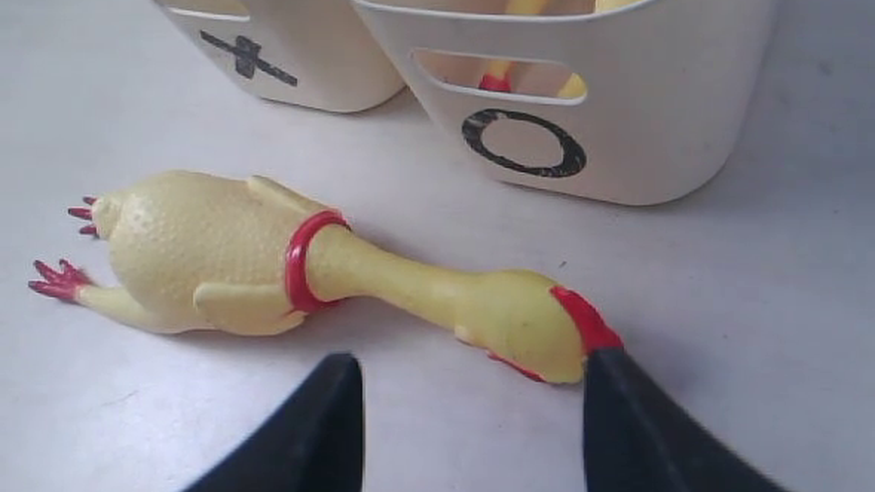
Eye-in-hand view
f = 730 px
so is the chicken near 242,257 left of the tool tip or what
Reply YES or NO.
YES.
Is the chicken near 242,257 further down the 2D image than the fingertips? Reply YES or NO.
NO.
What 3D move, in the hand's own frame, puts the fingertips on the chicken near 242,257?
10.9 cm left, then 7.6 cm down, then 22.9 cm forward.
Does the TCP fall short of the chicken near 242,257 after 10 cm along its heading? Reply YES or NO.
YES.
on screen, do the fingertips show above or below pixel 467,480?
Above.
